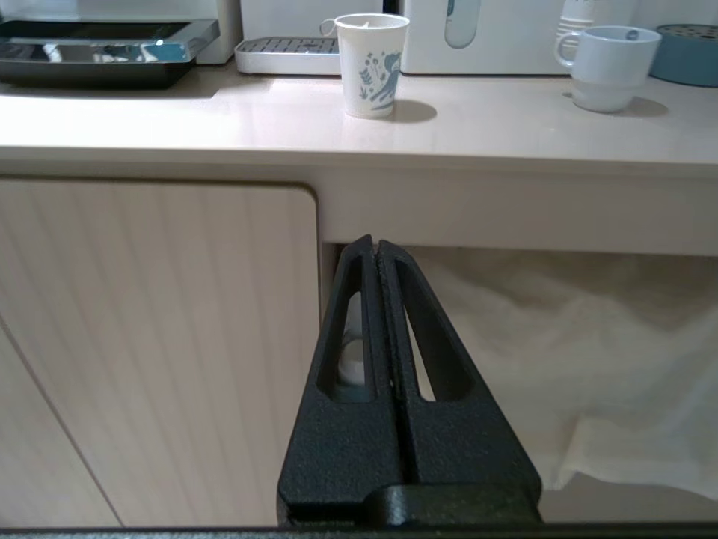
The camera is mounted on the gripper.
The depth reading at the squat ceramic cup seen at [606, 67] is 51.5 centimeters.
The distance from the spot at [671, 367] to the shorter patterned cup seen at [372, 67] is 61.7 centimeters.
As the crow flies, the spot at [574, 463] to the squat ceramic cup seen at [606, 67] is 55.7 centimeters.
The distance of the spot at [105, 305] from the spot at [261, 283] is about 19.7 centimeters.
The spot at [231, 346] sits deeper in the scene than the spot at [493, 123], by 8.5 centimeters.
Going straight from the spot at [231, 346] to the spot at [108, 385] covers 20.6 centimeters.
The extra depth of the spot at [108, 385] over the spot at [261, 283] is 11.9 centimeters.
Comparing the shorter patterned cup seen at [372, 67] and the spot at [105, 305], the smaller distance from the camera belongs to the shorter patterned cup seen at [372, 67].
